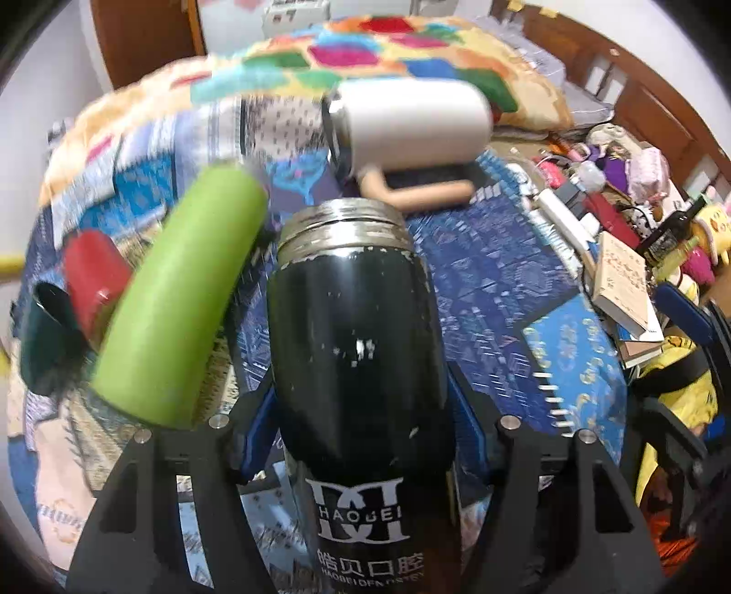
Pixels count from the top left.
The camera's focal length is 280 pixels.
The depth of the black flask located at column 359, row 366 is 7 cm.
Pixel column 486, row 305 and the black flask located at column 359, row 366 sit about 14 cm from each other.
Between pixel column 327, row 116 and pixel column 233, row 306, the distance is 17 cm.
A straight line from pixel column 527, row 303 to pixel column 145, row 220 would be 36 cm long.
